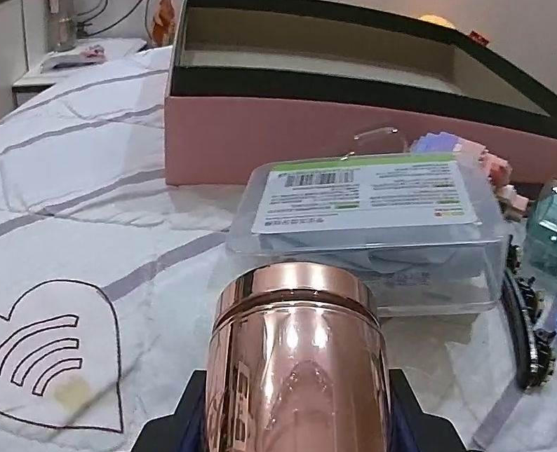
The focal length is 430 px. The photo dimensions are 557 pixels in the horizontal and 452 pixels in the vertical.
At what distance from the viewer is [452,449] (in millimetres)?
74

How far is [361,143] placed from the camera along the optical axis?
0.652 ft

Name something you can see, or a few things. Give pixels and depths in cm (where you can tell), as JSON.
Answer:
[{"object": "clear plastic packet", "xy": [374, 223]}, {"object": "shiny rose-gold tin", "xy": [297, 370], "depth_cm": 8.4}]

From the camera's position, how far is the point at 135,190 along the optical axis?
0.20m

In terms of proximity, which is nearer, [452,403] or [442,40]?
[452,403]

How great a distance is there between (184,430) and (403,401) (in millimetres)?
50

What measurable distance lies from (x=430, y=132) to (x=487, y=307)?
0.356ft

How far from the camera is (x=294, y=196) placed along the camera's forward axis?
149 millimetres

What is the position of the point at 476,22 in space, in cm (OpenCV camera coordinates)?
(67.3, -72.7, 127.2)

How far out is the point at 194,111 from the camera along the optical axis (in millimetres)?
184

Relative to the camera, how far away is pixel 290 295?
0.320 feet

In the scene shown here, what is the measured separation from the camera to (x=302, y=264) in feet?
0.34

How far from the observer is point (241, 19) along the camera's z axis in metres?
0.37

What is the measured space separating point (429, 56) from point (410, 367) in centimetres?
38.0

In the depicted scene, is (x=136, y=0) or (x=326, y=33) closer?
(x=326, y=33)

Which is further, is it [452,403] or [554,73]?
[554,73]

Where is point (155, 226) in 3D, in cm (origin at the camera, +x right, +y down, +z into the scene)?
(-5.2, -0.1, 17.8)

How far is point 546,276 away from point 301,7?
320 mm
